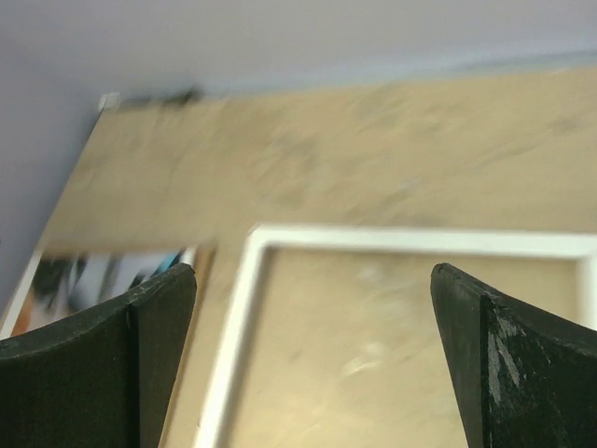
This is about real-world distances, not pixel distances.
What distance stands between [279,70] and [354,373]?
39.8 centimetres

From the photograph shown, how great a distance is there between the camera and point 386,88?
48.5 cm

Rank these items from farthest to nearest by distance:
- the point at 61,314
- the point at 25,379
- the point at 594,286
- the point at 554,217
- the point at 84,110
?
the point at 84,110 > the point at 61,314 > the point at 554,217 > the point at 594,286 > the point at 25,379

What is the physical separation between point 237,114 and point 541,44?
376 millimetres

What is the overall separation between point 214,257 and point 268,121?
0.19m

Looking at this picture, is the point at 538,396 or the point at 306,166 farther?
the point at 306,166

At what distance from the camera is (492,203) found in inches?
14.73

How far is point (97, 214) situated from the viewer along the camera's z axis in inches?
23.71

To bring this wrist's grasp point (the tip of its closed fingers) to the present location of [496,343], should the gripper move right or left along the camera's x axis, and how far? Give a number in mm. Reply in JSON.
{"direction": "right", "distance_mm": 42}

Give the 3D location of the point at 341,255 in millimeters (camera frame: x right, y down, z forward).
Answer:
(45, 32, 415)

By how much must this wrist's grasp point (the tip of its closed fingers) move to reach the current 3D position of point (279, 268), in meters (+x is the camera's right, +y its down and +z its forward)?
(-0.026, 0.030, 0.290)

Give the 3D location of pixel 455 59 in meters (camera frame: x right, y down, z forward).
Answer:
(0.177, -0.186, 0.450)

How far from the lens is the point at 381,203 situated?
0.42m

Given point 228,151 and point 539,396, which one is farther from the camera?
point 228,151

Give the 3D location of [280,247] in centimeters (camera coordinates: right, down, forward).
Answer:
(-2.0, 2.6, 44.8)

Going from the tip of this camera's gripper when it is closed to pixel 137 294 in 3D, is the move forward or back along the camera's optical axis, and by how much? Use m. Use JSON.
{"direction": "back", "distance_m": 0.038}

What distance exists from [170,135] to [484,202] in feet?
1.48

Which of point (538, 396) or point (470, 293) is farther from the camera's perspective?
point (470, 293)

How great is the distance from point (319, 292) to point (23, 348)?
345 millimetres

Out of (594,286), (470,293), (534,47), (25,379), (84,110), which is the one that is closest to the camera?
(25,379)

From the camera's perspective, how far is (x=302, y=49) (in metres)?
0.50

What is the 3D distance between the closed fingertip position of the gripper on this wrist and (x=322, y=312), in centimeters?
25.9

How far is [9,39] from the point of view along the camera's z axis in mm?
647

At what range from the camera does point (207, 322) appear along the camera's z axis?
44.7cm

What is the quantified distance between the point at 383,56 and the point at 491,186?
8.13 inches

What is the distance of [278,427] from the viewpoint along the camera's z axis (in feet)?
1.21

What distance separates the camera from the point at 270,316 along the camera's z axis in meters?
0.42
